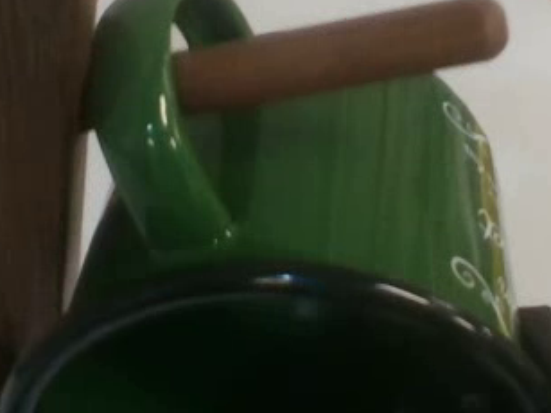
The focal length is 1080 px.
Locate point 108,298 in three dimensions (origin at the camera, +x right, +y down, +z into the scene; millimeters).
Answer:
(-22, 12, 146)

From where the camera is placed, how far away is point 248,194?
158 mm

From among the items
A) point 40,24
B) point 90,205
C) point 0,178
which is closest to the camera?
point 40,24

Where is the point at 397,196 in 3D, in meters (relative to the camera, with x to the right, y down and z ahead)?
(0.018, -0.001, 0.162)

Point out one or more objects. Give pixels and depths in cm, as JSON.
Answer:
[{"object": "wooden peg", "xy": [336, 56], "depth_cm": 14.9}]

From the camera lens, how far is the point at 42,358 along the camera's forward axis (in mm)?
152

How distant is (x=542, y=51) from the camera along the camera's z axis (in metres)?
0.570

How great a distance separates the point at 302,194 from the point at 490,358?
0.117ft

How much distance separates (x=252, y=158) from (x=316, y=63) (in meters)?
0.021

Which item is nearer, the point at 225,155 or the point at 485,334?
the point at 485,334

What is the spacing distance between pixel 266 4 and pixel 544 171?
163 mm

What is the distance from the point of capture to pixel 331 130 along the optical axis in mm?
173

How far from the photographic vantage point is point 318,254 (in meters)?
0.146

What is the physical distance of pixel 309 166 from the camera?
164mm

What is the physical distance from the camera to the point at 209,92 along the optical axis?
15.8 cm

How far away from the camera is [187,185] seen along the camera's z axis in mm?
146

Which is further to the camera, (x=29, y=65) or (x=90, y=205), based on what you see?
(x=90, y=205)
